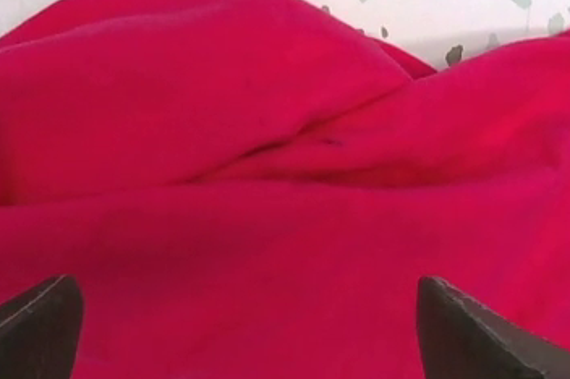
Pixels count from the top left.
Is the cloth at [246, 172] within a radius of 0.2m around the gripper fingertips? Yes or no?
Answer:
Yes
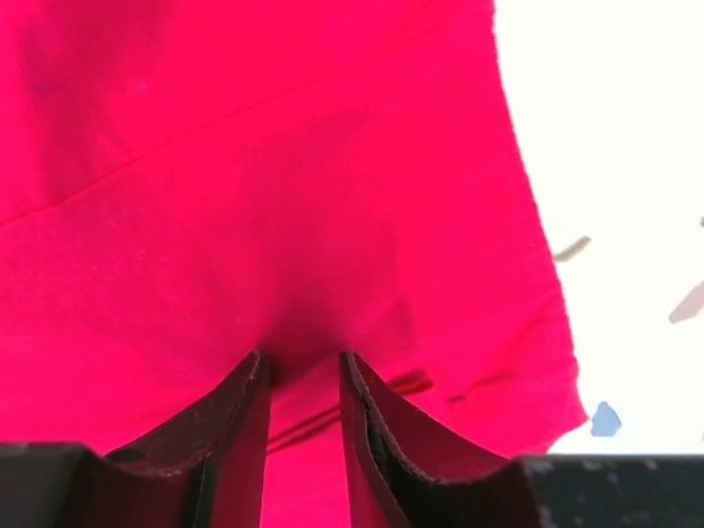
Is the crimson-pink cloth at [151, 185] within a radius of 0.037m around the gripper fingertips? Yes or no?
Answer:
No
